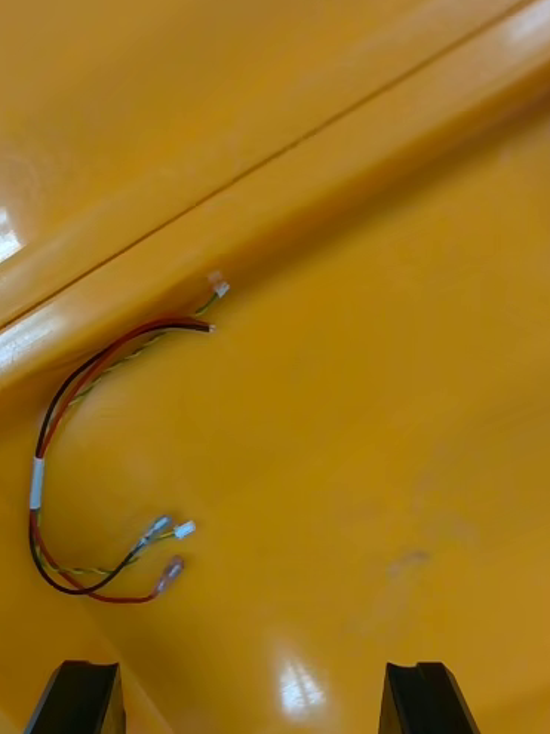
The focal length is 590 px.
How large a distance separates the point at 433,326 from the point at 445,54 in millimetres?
102

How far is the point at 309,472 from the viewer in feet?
0.80

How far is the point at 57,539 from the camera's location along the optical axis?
252 millimetres

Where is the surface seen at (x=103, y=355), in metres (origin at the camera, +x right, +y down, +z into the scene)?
(-0.069, -0.005, 0.234)

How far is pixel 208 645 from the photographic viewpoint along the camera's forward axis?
0.851 ft

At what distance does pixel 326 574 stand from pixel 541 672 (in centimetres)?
10.6

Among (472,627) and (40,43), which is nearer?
(40,43)

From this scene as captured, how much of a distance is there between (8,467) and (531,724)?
26.2cm

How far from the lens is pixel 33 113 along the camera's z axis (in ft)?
0.72

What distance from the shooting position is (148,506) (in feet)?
0.81

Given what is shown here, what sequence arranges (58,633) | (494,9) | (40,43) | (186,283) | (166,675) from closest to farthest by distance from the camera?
(494,9), (186,283), (40,43), (58,633), (166,675)

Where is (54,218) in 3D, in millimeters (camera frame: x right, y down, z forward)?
(-86, -58, 227)

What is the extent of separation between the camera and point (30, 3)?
8.40 inches

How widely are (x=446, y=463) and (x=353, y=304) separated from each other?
7.5 centimetres

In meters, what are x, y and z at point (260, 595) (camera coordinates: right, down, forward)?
(-0.007, 0.101, 0.253)

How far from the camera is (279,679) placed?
26.1 cm

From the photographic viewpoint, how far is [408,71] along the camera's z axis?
0.15 m

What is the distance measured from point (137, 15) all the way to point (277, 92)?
0.306 ft

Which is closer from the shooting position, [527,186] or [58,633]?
[527,186]

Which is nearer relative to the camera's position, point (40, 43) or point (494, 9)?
point (494, 9)

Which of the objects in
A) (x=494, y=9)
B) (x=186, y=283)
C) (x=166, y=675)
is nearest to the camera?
(x=494, y=9)

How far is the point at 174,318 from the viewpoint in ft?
0.76

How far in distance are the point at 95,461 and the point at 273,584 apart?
0.308ft
